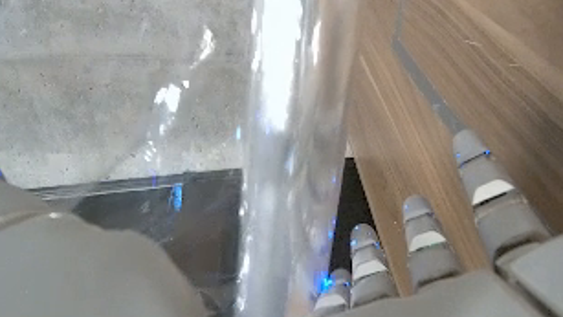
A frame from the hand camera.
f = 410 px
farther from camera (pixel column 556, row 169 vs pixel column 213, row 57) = pixel column 213, row 57
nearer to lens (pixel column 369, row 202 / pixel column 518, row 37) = pixel column 518, row 37
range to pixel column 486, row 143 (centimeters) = 32.0
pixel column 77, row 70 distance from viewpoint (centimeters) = 76.8
